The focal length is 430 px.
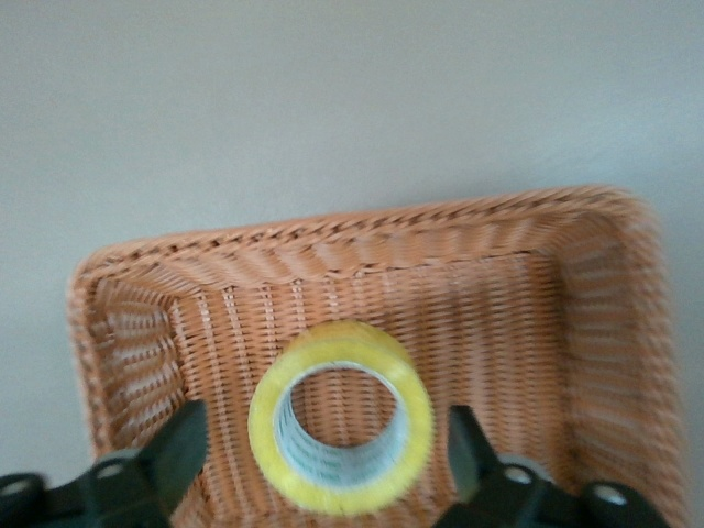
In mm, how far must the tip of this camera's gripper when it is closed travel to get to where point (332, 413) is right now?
153

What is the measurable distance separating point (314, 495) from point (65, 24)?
14.37 inches

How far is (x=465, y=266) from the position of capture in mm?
297

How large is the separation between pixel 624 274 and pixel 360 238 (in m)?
0.157

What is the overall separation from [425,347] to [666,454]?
0.152 m

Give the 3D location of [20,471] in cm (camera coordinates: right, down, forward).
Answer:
(-25.6, 15.5, 32.4)

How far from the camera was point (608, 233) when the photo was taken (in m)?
0.249

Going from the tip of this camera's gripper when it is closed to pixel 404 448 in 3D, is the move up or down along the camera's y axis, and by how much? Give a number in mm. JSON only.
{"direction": "down", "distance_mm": 47}

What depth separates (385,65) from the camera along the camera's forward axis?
297 millimetres

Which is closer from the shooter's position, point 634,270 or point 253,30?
point 634,270

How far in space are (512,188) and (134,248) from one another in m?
0.248

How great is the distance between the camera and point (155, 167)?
1.003ft

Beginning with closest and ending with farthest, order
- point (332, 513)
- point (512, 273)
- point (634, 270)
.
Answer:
point (634, 270) < point (332, 513) < point (512, 273)

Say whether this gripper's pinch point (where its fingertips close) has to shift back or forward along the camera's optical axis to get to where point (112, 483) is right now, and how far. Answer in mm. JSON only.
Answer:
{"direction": "back", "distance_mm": 64}

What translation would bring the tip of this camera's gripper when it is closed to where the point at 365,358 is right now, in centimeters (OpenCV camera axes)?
(1.6, -0.9, 8.8)

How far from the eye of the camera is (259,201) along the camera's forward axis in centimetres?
30.5

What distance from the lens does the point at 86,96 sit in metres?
0.304

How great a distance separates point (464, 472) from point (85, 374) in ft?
0.754

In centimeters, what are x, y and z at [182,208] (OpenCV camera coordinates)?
(-12.5, -4.4, 30.7)

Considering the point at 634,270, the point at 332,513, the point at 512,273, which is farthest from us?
the point at 512,273

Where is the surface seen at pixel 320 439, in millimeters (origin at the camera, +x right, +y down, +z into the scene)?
(-26, 126, 313)

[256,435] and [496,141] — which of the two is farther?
[496,141]

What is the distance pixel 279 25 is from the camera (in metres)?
0.297

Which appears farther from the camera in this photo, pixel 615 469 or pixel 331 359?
pixel 615 469

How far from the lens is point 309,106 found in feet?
0.984

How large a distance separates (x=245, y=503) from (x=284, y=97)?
0.299 metres

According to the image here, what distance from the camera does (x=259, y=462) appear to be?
0.855ft
